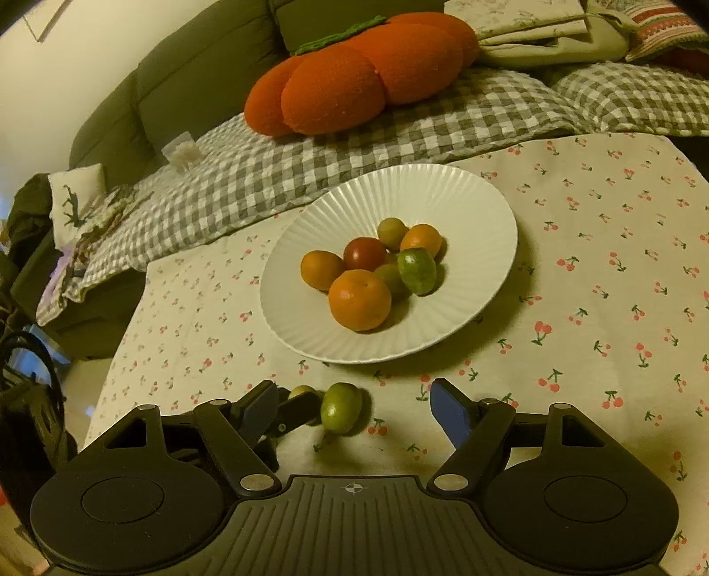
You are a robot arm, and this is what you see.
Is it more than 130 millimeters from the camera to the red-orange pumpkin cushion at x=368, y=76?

yes

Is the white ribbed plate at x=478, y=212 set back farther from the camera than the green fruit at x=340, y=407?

yes

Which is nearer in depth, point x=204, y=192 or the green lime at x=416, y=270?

the green lime at x=416, y=270

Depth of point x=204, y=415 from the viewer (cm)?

8.3 centimeters

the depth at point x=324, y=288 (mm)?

264 millimeters

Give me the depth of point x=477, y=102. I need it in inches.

12.9 inches

